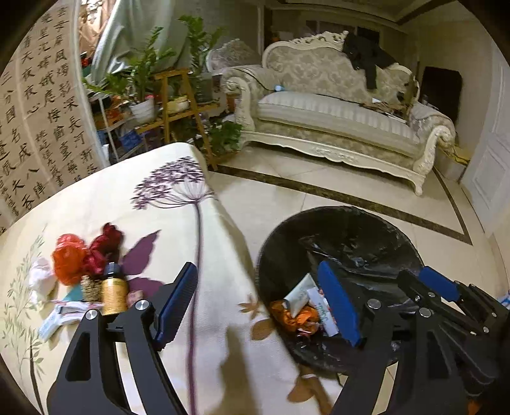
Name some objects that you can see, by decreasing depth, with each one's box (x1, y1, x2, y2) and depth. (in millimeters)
- beige floral sofa: [221, 32, 455, 195]; 1316 mm
- green potted plant: [208, 121, 242, 157]; 1301 mm
- green potted plant: [167, 77, 190, 114]; 957 mm
- green potted plant: [84, 27, 175, 124]; 792 mm
- black trash can: [256, 207, 423, 375]; 324 mm
- white crumpled tube: [284, 273, 317, 318]; 273 mm
- orange crumpled wrapper: [270, 300, 319, 335]; 251 mm
- dark red cloth: [82, 223, 124, 278]; 150 mm

